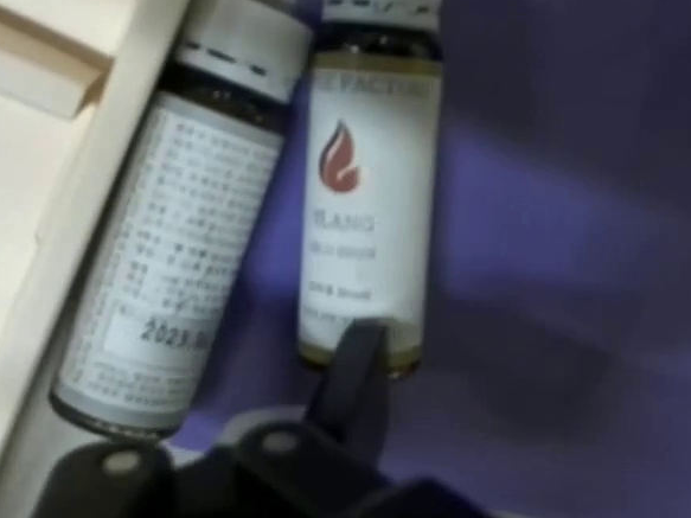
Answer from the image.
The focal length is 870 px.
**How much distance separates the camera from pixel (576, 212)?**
0.189 metres.

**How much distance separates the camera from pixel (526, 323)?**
0.192 metres.

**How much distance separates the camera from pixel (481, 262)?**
0.187 metres.

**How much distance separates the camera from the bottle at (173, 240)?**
0.153 metres.

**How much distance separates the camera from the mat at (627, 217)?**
0.192 metres.

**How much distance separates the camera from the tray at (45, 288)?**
0.152 metres.

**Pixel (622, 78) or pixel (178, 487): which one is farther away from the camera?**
Pixel (622, 78).

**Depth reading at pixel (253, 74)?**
0.150 metres.

